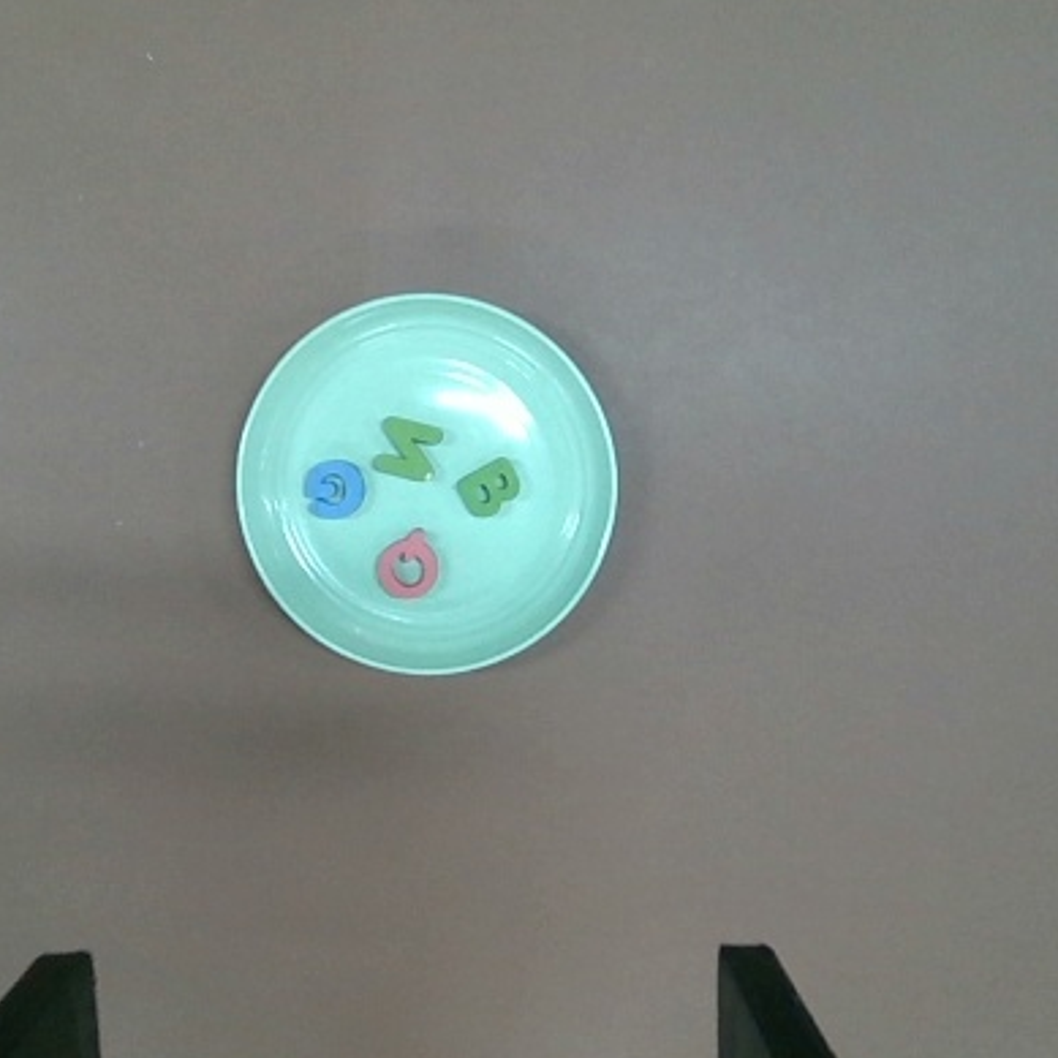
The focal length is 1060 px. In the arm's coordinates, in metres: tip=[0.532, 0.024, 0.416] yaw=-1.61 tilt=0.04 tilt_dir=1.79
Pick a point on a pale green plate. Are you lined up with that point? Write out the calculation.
Pale green plate: at (425, 471)
Going straight down, the gripper lands at: (482, 596)
Gap right in the image ≈ -0.030 m
Gap up in the image ≈ 0.068 m
Image right, in the arm's axes = (cos(yaw), sin(yaw)) = (cos(-1.61), sin(-1.61)) = (-0.039, -0.999)
Image up, in the arm's axes = (-sin(yaw), cos(yaw)) = (0.999, -0.039)
Move = gap right * image right + gap up * image up = -0.030 * (-0.039, -0.999) + 0.068 * (0.999, -0.039) = (0.069, 0.027) m
Target = tip + move = (0.532, 0.024) + (0.069, 0.027) = (0.601, 0.051) m
Length of the move = sqrt(0.069^2 + 0.027^2) = 0.074 m
Lined up (within 0.02 m)? 0.074 >= 0.02, so no
